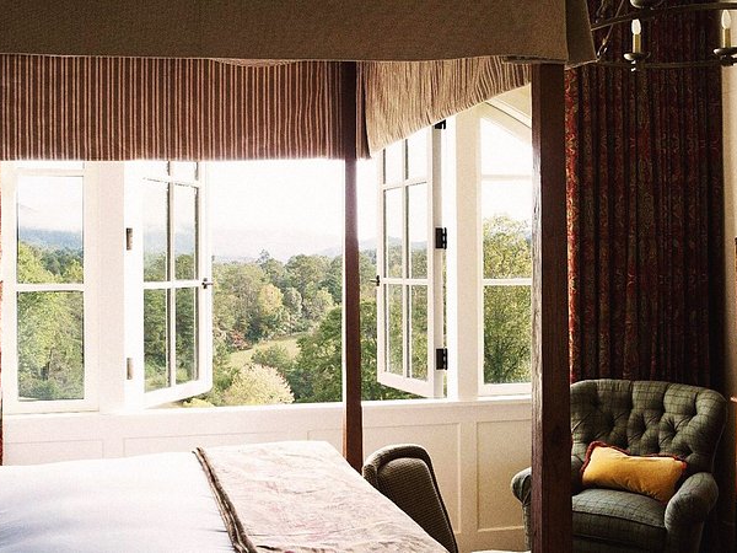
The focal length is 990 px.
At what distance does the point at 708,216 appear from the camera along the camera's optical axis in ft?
15.9

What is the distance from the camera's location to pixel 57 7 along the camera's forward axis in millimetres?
1650

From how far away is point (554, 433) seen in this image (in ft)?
6.46

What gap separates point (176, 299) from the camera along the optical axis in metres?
4.56

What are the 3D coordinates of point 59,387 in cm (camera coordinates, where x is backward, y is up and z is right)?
(-453, -51, -142)

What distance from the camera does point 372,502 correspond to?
8.83 feet

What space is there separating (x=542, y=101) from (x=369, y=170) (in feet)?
11.7

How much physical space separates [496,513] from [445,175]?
1697mm

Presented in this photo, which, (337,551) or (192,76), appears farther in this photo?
(192,76)

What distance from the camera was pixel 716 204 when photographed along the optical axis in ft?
15.9

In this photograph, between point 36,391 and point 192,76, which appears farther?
point 36,391

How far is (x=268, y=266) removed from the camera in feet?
25.7

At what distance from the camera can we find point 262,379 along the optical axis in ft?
25.1

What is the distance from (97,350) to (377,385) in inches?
126

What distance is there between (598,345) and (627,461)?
720 mm

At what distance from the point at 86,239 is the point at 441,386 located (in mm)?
1825

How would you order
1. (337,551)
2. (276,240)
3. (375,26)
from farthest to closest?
(276,240), (337,551), (375,26)

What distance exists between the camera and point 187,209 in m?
4.62

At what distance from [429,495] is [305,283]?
16.1ft

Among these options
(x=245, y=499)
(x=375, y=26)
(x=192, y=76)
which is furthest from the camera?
(x=192, y=76)

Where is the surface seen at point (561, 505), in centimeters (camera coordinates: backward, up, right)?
(-197, -45, 38)

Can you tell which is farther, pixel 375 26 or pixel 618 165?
pixel 618 165

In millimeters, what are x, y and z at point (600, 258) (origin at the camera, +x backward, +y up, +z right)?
(-4734, 85, 1106)
